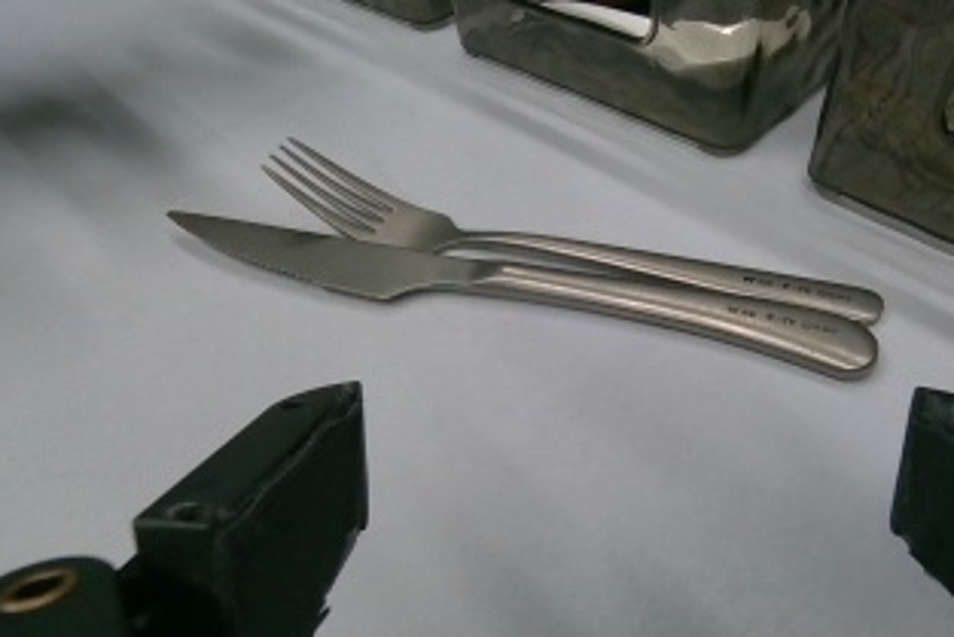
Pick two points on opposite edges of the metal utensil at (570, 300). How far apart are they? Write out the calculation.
Real size ≈ 21.3 cm
Opposite edges: (199, 237), (875, 352)
Size in the image = √((875 − 199)² + (352 − 237)²) = 686 px
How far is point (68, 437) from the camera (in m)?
0.182
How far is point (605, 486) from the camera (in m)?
0.155
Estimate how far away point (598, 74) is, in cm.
24.3
